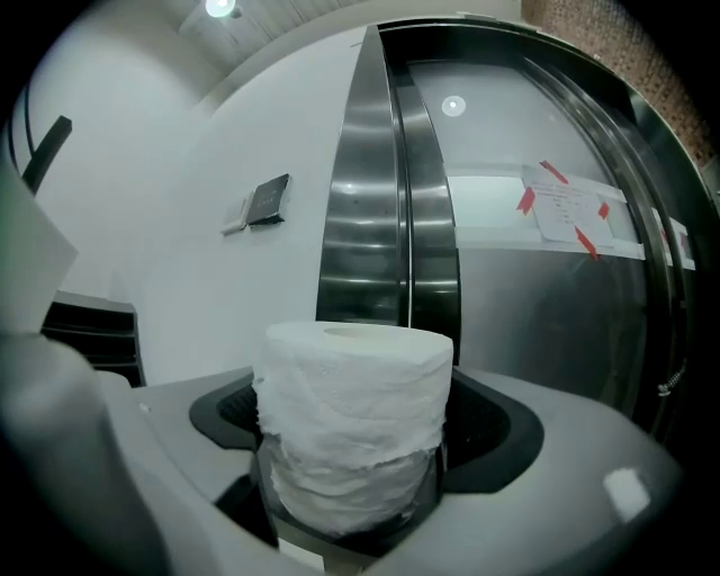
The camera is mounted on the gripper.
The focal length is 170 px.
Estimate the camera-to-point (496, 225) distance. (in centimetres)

Maybe 31.3 centimetres.

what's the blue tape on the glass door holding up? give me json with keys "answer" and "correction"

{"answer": "a sheet of paper with writing on it", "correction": "the tape is red, not blue"}

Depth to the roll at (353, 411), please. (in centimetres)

It's 4.7 centimetres away.

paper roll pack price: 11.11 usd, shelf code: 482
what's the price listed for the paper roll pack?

the paper roll pack is listed at 11.11 usd.

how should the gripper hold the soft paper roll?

gently, around the sides, without crushing it

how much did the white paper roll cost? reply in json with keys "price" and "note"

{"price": null, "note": "can't tell the price from the photo"}

